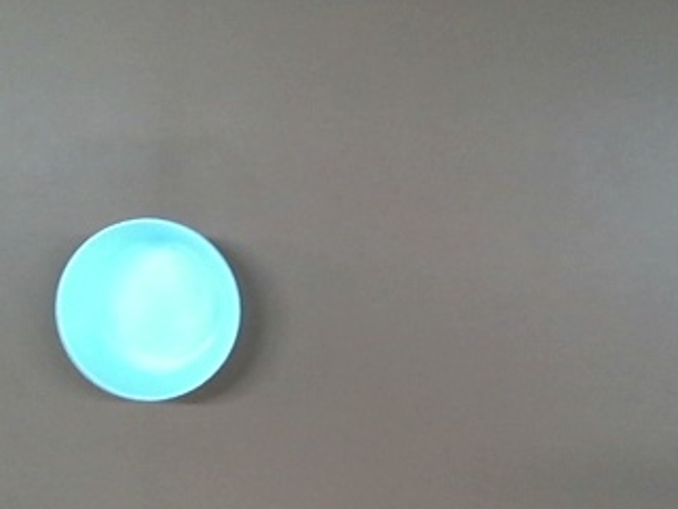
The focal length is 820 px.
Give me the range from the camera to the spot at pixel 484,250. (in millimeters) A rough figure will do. It's 583 millimetres away.
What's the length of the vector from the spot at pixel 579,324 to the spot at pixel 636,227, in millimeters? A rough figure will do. My estimate is 79 millimetres.
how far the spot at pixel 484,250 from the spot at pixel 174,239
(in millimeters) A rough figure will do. It's about 216 millimetres.
